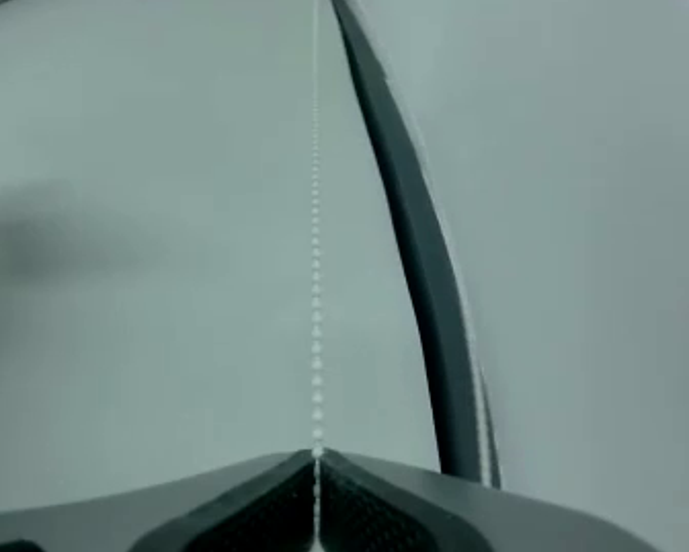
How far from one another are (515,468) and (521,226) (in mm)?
169

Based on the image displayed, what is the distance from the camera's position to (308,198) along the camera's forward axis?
12.22 inches

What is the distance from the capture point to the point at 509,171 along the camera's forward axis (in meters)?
0.210

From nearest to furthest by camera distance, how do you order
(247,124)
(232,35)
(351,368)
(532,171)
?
(532,171), (351,368), (247,124), (232,35)

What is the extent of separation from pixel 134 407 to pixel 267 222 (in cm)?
19.9

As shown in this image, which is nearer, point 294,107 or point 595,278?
point 595,278

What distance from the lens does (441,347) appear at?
0.811 ft

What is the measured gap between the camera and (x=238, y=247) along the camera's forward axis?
0.888 ft

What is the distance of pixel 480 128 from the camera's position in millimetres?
237

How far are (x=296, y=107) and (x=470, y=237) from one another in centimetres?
27.6

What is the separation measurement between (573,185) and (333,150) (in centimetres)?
25.6

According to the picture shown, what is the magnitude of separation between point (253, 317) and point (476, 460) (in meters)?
0.210

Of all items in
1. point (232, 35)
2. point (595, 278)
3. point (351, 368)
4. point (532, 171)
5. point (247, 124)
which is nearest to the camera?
point (595, 278)

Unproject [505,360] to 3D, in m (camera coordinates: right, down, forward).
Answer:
(0.118, 0.059, 0.210)

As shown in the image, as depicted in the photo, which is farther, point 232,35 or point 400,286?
point 232,35

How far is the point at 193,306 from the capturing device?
9.39 inches

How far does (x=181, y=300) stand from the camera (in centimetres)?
23.8

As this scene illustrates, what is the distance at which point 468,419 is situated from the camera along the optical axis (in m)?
0.218

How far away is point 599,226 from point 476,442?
170mm

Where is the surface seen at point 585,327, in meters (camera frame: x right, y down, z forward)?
(0.134, 0.026, 0.150)

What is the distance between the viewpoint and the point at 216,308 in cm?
24.2

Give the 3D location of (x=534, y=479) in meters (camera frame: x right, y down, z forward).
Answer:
(0.130, 0.131, 0.167)
